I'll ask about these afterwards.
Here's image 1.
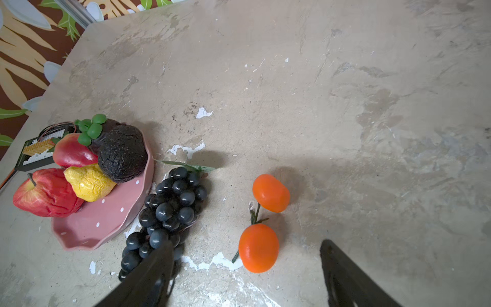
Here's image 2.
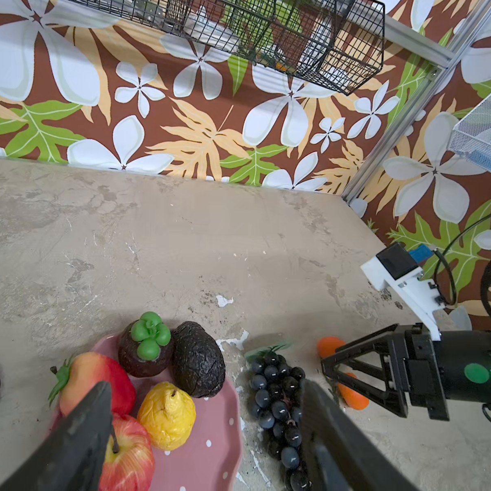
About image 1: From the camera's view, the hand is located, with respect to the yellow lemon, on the right.
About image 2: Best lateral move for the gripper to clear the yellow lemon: right.
